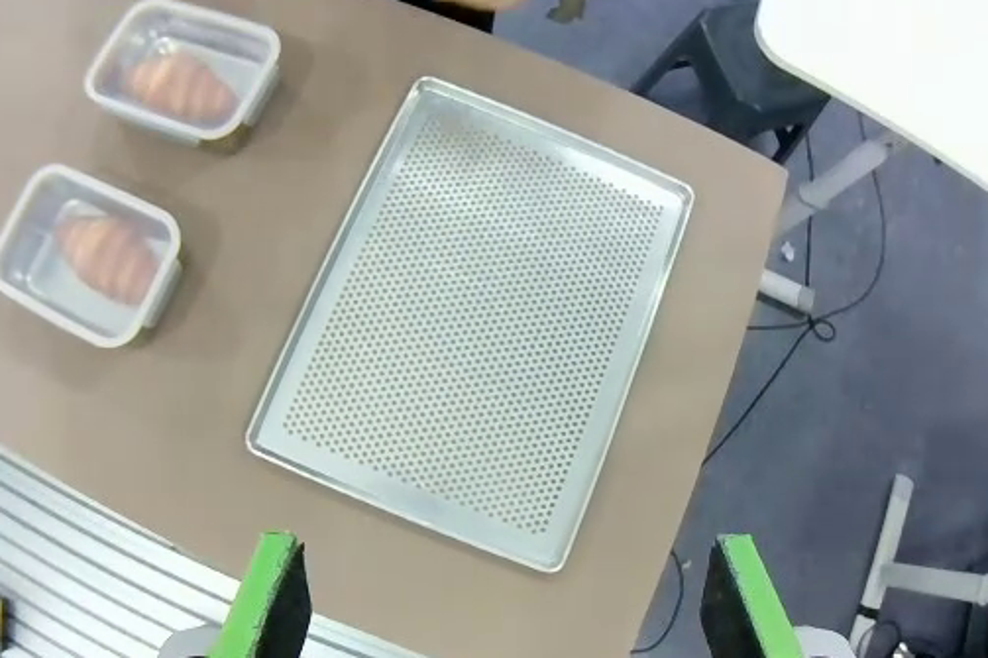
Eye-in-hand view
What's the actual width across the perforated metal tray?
12 inches

